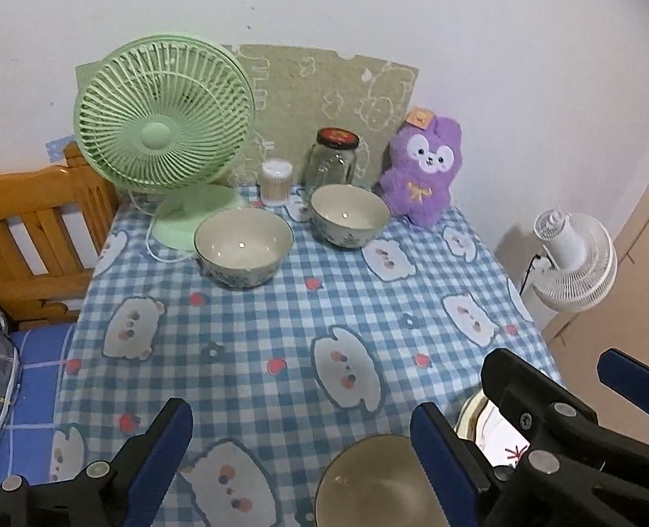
### Pixel (196, 384) is how far from the camera (cm)? Leave out the unit.
32.8

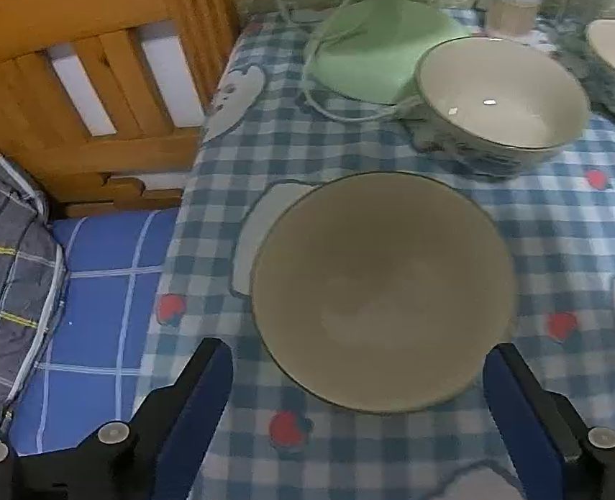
### Pixel (401, 498) is how far from the camera (cm)? Leave out the unit.
21.3

